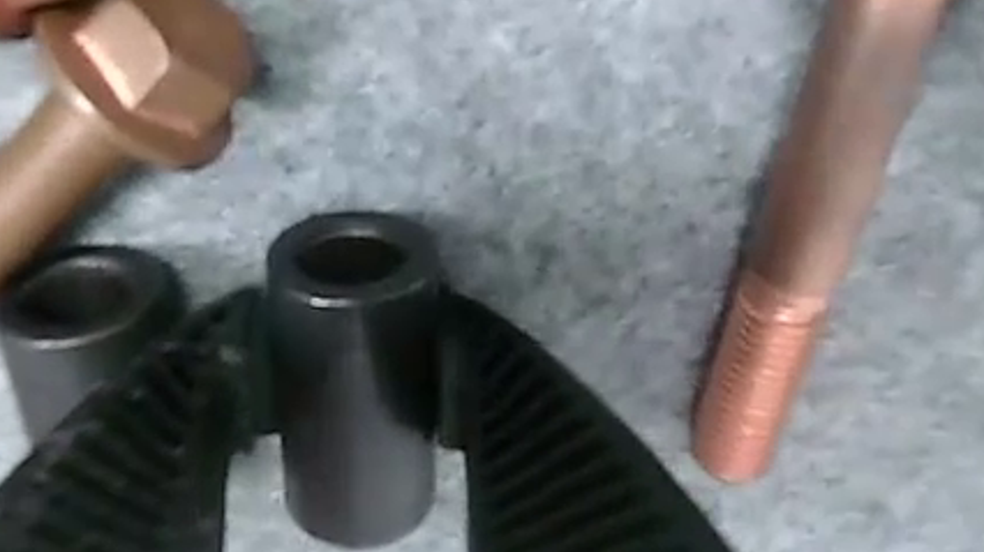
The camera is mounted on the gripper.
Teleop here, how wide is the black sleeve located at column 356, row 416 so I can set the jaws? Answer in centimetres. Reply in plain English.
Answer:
It's about 1.8 cm across.
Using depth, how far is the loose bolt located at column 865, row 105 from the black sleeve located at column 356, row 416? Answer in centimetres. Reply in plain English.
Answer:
roughly 5.7 cm
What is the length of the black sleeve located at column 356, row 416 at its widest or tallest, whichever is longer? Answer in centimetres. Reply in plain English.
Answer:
My estimate is 3.7 cm.
